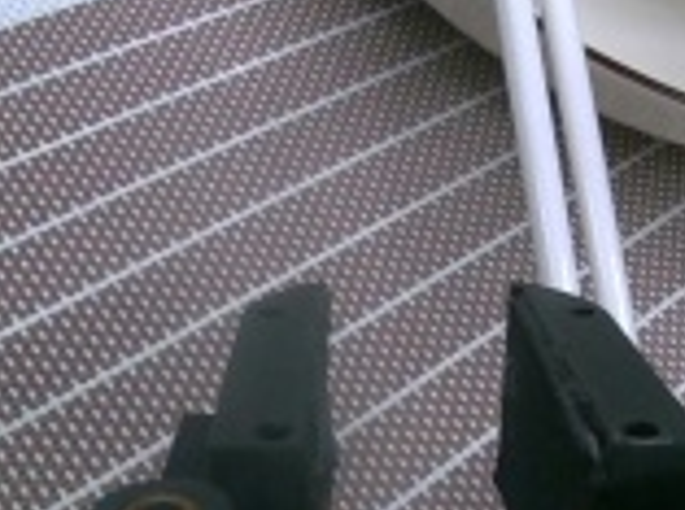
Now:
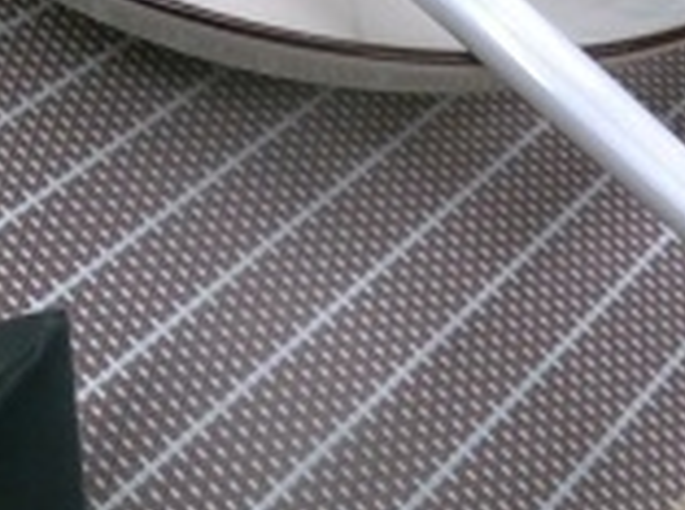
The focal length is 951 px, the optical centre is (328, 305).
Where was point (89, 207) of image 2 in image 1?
[475, 207]
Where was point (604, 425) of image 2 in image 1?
out of view
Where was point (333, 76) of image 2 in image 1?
out of view
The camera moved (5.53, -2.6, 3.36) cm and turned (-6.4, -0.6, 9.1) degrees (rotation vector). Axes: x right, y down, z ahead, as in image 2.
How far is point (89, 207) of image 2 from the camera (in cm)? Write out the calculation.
In image 1: (475, 207)
Lens distortion: small
Corrected for the turn = (475, 207) rotated by (6.4, 0.6, -9.1) degrees = (462, 75)
Shift in x = 462 - 89 = 373 px
Pixels from centre = 462 - 328 = 134 px
Depth = (focal length * move right - pixels from centre * move ahead) / shift = (951 * 5.53 - 134 * 3.36) / 373 = (5259.03 - 450.24) / 373 = 4808.79 / 373 = 12.9 cm
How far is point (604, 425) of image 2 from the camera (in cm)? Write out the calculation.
In image 1: out of view, so can't triangulate
Depth by eye ~ 12.9 cm
